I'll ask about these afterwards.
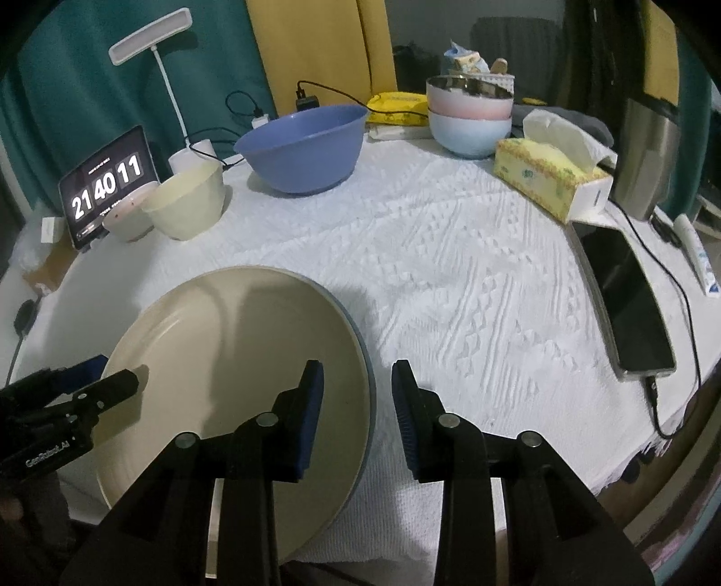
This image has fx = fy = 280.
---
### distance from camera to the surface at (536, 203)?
24.3 centimeters

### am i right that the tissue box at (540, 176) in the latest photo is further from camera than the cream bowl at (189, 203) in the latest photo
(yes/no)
no

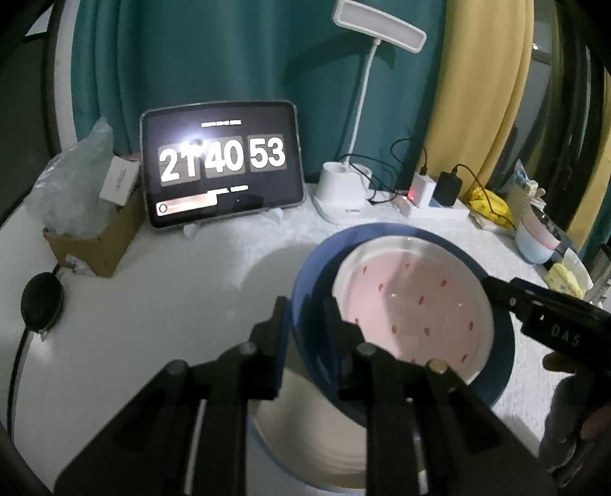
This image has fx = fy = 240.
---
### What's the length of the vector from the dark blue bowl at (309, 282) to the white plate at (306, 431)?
12.0 centimeters

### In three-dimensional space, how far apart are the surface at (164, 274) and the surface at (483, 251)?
54.3 centimeters

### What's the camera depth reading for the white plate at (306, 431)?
13.8 centimeters

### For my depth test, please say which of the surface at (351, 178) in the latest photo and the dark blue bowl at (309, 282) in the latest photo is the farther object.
the surface at (351, 178) in the latest photo

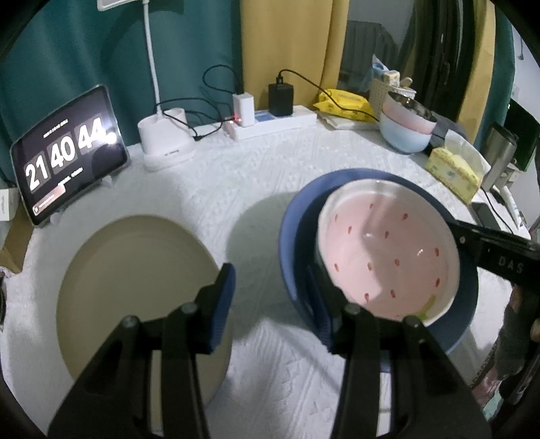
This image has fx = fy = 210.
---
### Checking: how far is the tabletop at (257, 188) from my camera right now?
27.6 centimeters

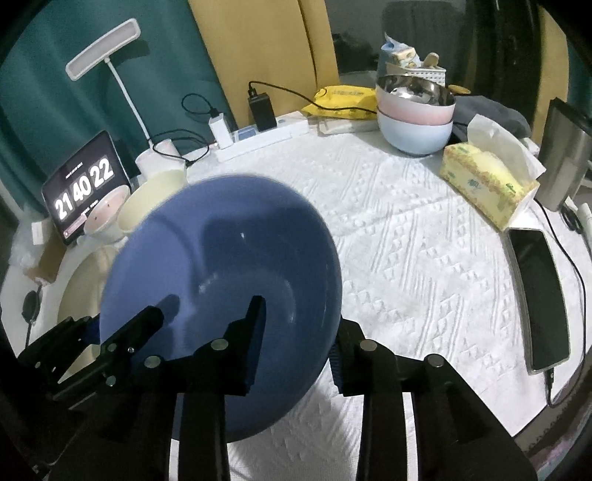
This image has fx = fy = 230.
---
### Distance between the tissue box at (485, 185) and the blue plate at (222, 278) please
28.8 centimeters

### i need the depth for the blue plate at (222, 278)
18.4 centimeters

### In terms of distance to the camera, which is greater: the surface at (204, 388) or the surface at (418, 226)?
the surface at (418, 226)

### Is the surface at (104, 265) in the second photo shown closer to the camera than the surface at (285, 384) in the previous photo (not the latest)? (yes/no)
no

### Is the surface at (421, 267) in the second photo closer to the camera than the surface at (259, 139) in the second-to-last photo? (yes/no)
yes

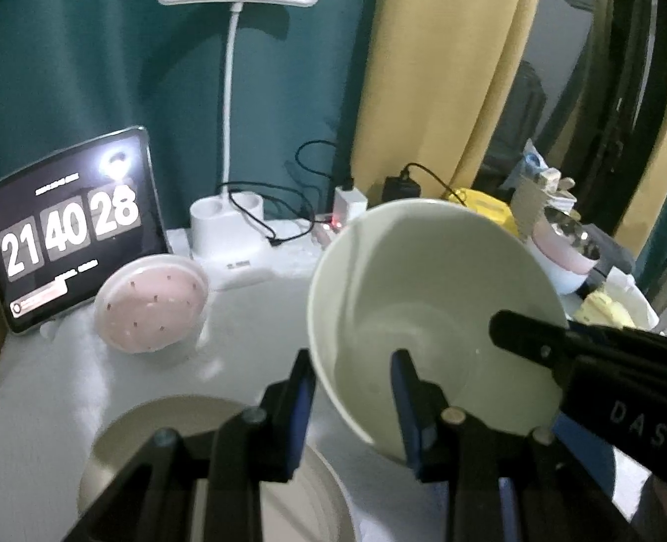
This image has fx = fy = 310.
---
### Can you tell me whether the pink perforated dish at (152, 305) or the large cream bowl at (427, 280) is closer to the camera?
the large cream bowl

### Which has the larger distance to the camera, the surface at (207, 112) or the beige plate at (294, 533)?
the surface at (207, 112)

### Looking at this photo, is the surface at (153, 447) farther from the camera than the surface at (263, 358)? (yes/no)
no

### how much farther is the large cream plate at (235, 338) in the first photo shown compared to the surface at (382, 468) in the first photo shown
3.9 centimeters

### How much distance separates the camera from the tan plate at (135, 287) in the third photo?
16.5 centimeters

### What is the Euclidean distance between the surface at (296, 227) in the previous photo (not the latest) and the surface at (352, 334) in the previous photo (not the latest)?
7.7 centimeters

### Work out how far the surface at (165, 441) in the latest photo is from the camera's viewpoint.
6.3 centimeters

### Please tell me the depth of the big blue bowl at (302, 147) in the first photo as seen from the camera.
23.5 centimeters

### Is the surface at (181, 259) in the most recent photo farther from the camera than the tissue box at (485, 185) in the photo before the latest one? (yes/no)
yes

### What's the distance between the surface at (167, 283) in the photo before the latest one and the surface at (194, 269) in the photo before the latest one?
2.7 centimeters

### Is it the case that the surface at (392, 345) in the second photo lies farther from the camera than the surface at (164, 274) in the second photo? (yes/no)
no

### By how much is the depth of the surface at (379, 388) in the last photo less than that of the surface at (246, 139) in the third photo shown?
22.2 centimeters

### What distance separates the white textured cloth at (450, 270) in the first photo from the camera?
20.5 centimeters

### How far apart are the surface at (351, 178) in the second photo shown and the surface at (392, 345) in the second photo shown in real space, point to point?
28.6 centimeters

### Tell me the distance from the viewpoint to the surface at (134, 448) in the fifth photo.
16.0 centimeters

